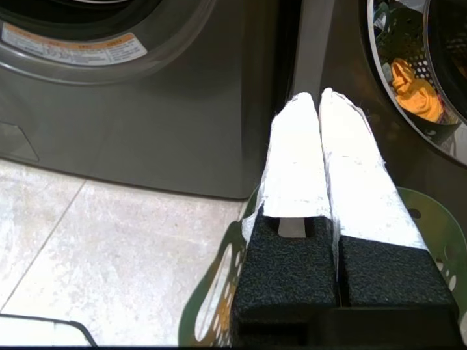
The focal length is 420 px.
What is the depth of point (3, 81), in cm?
69.4
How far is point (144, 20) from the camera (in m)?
0.596
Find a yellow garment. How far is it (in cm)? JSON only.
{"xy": [418, 99], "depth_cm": 52.1}
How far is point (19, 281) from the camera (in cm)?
73.4
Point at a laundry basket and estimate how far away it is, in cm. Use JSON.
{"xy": [213, 323], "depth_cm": 44.5}
